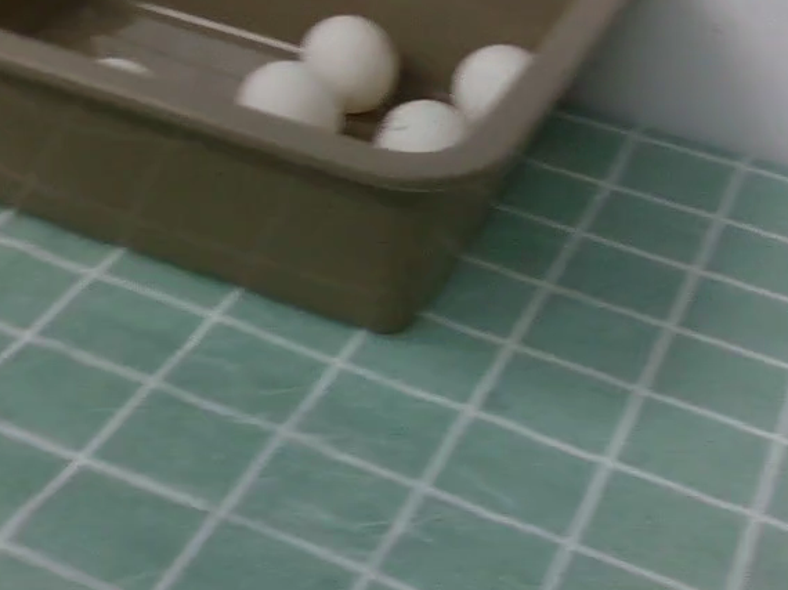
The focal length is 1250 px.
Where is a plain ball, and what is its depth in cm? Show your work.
Pixel: (346, 53)
Opposite edges: (323, 21), (386, 97)
Span in pixels = sqrt((386 - 323)^2 + (97 - 21)^2) = 99 px
Actual span ≈ 4.0 cm
Depth = focal length * actual span / span in pixels = 1250 * 4.0 / 99 = 50.5 cm
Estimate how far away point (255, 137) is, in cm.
36.2
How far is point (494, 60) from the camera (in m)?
0.518
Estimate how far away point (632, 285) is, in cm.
47.6
